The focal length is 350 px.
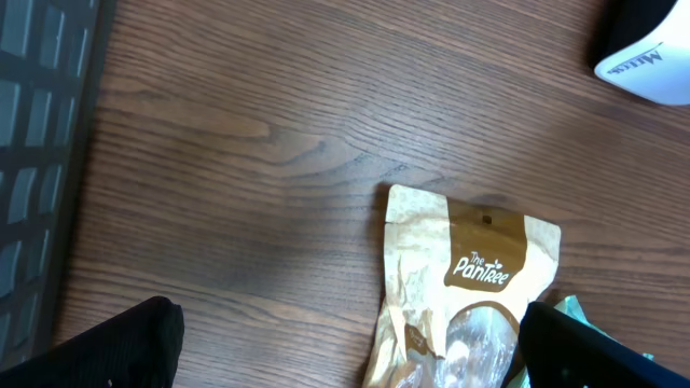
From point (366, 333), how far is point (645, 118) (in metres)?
0.287

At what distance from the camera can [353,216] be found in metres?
0.260

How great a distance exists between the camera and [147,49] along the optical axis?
0.749 ft

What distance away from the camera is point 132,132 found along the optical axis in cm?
23.2

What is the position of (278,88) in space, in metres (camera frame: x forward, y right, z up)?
(0.243, -0.047, 0.073)

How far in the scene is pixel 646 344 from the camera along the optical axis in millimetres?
309

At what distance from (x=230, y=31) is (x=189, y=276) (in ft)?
0.563

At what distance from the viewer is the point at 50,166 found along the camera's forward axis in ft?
0.628

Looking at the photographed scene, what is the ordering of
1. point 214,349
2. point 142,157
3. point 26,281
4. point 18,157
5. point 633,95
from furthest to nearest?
point 633,95 → point 214,349 → point 142,157 → point 26,281 → point 18,157

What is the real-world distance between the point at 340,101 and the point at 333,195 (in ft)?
0.221

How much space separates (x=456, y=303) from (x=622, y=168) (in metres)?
0.185

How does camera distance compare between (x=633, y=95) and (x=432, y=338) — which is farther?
(x=633, y=95)

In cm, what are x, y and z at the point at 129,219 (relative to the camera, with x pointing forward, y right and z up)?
(23.8, -14.8, -1.7)

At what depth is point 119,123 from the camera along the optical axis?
0.231m

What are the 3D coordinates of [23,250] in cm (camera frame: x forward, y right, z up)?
(18.0, -16.8, -2.9)

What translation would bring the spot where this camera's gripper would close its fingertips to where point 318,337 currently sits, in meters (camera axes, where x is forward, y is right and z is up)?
(0.171, -0.020, -0.075)

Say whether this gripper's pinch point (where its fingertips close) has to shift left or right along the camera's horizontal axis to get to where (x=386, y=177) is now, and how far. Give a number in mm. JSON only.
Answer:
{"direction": "right", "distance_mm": 31}

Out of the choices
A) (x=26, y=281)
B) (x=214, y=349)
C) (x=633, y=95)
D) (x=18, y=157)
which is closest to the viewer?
(x=18, y=157)

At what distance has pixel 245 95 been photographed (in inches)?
9.45

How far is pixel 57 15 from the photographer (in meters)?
0.179

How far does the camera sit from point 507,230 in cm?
25.5

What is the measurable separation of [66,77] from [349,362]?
0.266 metres

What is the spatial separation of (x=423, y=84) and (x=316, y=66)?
0.258 ft

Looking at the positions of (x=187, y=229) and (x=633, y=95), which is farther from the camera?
(x=633, y=95)

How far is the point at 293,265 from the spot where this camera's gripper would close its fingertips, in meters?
0.168

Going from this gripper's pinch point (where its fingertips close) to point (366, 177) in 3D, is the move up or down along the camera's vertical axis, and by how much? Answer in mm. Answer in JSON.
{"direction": "up", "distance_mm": 46}

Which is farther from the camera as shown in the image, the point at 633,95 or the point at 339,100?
the point at 633,95
